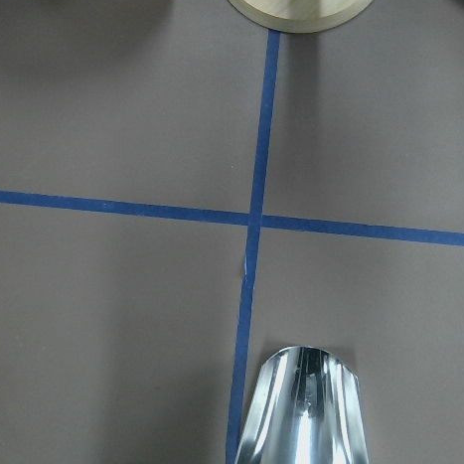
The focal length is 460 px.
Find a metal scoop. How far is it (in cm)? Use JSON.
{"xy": [303, 416], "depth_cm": 33.1}
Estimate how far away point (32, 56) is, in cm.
38.7
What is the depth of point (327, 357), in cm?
34.5
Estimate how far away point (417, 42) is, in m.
0.369
